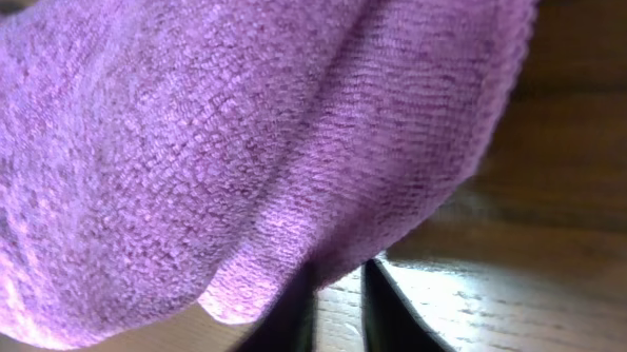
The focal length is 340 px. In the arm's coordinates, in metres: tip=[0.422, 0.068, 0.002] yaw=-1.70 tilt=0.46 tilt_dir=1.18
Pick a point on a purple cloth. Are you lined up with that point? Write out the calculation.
Purple cloth: at (249, 114)
Spot straight below the gripper: (335, 283)
Gap right in the image ≈ -0.020 m
Gap up in the image ≈ 0.048 m
Image right, in the arm's axes = (cos(yaw), sin(yaw)) = (cos(-1.70), sin(-1.70)) = (-0.129, -0.992)
Image up, in the arm's axes = (-sin(yaw), cos(yaw)) = (0.992, -0.129)
Move = gap right × image right + gap up × image up = -0.020 × (-0.129, -0.992) + 0.048 × (0.992, -0.129) = (0.050, 0.014) m
New position = tip + move = (0.422, 0.068) + (0.050, 0.014) = (0.472, 0.082) m
Length of the move = √(0.050² + 0.014²) = 0.052 m
Lined up (within 0.02 m)? 0.052 ≥ 0.02, so no
